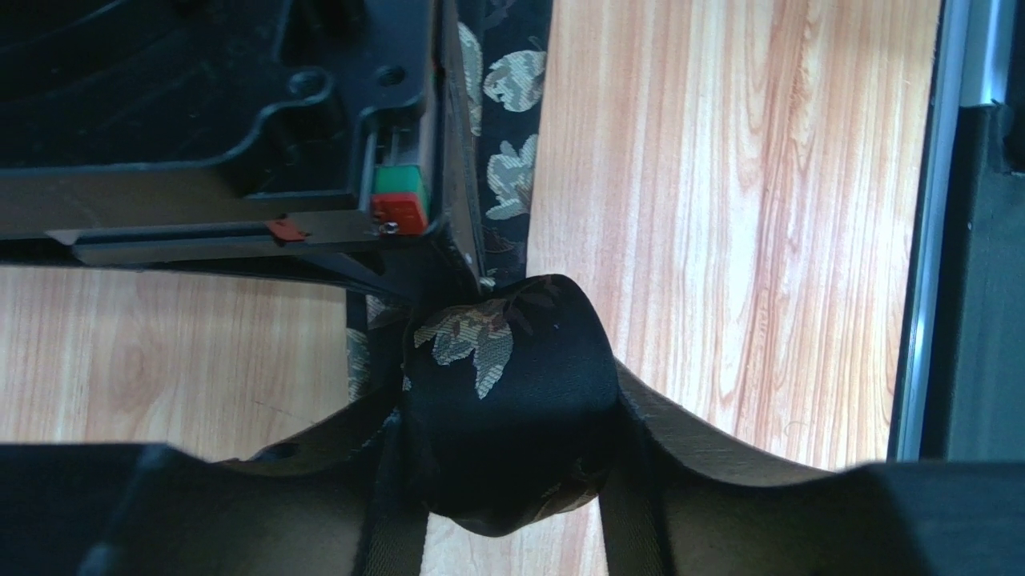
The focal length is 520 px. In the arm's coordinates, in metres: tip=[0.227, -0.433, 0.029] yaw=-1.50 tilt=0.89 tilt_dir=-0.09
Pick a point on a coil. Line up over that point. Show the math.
Coil: pixel (517, 396)
Going straight down, the gripper lands at: (517, 359)
Error right in the picture ≈ -0.009 m
Error up in the picture ≈ -0.001 m
Picture right, in the arm's axes = (cos(yaw), sin(yaw)) = (cos(-1.50), sin(-1.50)) = (0.071, -0.997)
Picture up, in the arm's axes = (-sin(yaw), cos(yaw)) = (0.997, 0.071)
Move = error right × picture right + error up × picture up = -0.009 × (0.071, -0.997) + (-0.001) × (0.997, 0.071) = (-0.002, 0.009) m
Goal = tip + move = (0.227, -0.433) + (-0.002, 0.009) = (0.225, -0.424) m
Length of the move = √((-0.002)² + 0.009²) = 0.009 m
Lined up already (within 0.02 m)? 0.009 < 0.02, so yes
